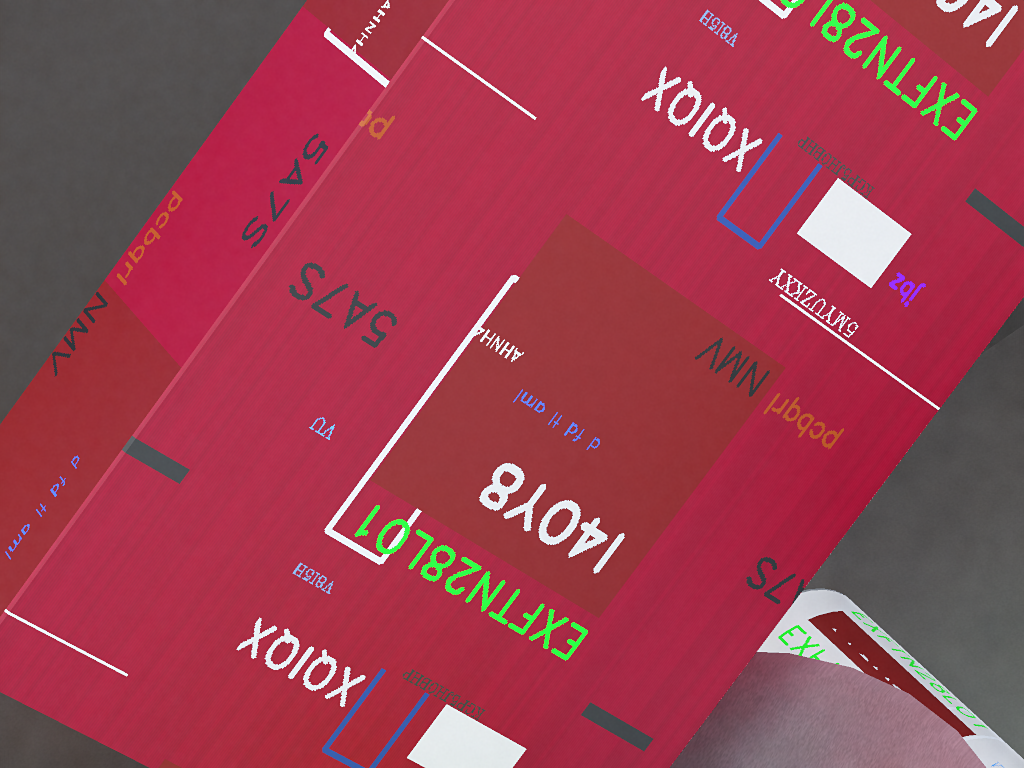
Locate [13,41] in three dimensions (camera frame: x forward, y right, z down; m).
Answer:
(1.424, -0.211, -0.145)

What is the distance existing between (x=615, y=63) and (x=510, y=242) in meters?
0.050

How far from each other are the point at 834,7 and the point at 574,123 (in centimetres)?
7.3

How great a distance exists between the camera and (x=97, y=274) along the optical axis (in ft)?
5.005

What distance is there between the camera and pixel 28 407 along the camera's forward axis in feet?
2.732

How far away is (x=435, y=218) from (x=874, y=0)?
12.4 cm

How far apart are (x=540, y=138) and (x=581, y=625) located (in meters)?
0.138

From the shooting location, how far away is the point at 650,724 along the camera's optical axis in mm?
896

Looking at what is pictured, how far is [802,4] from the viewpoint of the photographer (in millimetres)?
824

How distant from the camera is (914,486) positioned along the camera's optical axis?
1178 millimetres

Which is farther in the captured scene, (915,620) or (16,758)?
(915,620)

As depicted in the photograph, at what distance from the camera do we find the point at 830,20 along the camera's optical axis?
82.9cm

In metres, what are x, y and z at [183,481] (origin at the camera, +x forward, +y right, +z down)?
(0.803, -0.078, 0.023)

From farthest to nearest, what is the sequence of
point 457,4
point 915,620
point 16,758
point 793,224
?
point 915,620
point 16,758
point 793,224
point 457,4

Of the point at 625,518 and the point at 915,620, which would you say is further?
the point at 915,620

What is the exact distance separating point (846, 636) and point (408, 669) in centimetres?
23.8

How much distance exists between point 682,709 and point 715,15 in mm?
195

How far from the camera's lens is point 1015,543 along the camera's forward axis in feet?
3.783

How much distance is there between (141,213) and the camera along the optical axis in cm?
152.4

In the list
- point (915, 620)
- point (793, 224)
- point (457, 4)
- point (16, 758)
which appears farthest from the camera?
point (915, 620)

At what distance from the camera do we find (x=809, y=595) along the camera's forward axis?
1.068 metres

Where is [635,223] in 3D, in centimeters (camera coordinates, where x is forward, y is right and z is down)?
(82.9, 3.0, -3.9)

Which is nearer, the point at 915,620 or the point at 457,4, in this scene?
the point at 457,4
